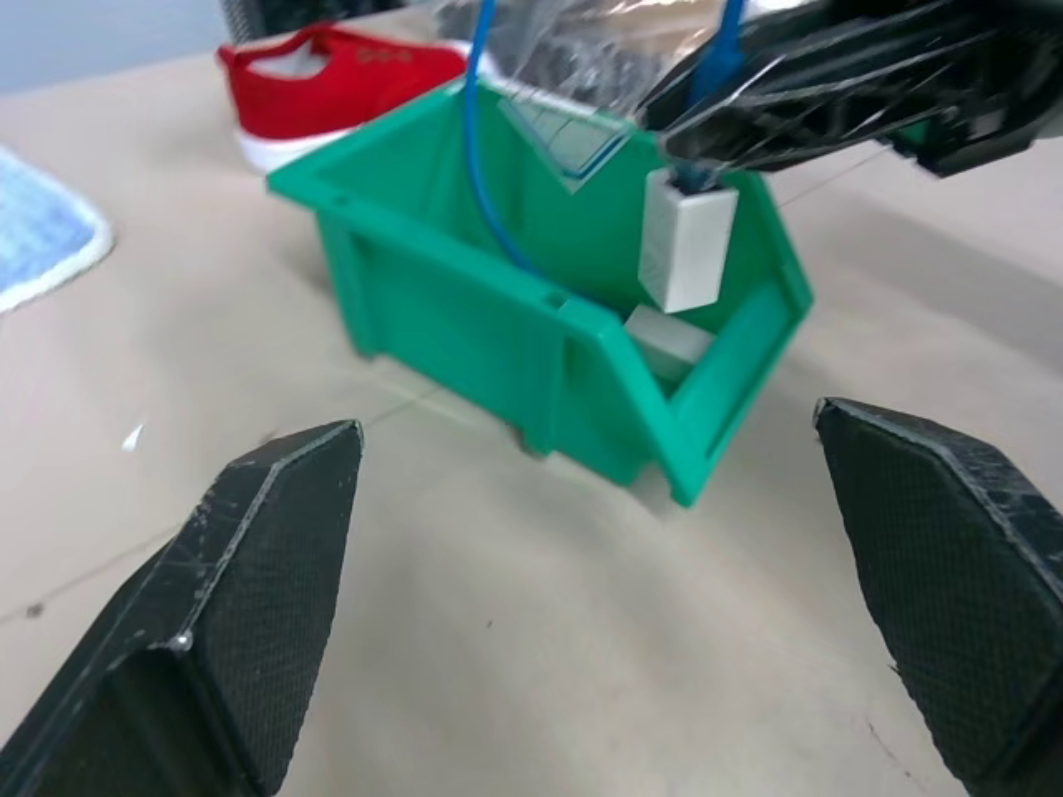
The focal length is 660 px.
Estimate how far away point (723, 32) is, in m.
0.130
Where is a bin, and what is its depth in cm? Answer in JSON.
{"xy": [533, 347], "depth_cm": 20.9}
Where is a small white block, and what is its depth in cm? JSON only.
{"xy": [685, 228], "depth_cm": 17.0}
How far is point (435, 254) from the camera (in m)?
0.205
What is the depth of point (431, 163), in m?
0.271
